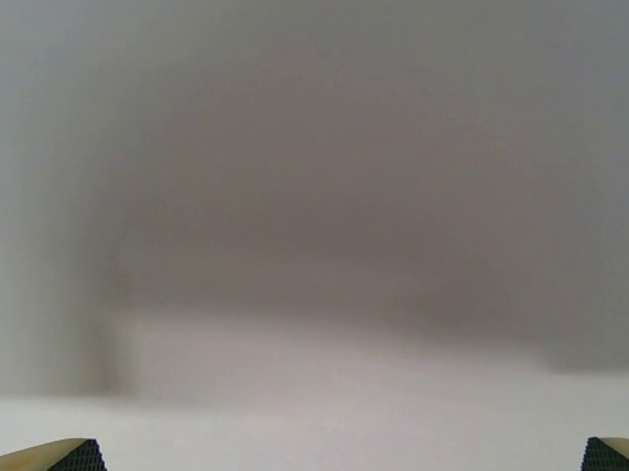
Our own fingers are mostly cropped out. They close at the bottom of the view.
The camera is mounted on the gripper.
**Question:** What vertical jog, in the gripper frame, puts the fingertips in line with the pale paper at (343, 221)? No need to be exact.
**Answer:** 4 cm up

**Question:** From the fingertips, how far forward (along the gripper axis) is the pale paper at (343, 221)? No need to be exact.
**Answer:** 3 cm

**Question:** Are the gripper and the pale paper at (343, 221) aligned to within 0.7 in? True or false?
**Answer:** false

